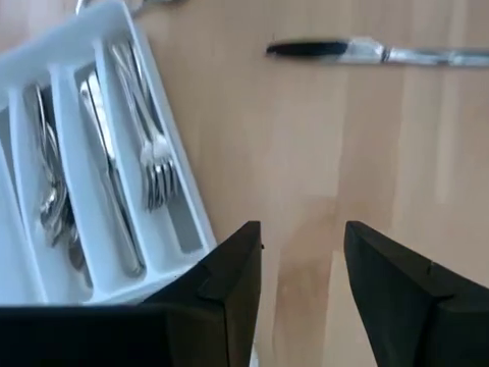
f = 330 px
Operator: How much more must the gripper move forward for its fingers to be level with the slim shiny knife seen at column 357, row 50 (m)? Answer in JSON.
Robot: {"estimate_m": 0.233}
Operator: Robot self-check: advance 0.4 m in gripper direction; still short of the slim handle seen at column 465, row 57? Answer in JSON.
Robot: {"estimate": false}
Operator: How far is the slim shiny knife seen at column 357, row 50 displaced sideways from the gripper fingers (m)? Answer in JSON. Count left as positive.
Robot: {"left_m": -0.066}
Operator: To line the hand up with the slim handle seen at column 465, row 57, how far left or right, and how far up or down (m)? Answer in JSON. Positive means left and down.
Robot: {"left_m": -0.155, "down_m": -0.058}
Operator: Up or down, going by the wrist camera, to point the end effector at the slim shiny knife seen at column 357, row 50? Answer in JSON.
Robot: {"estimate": "up"}
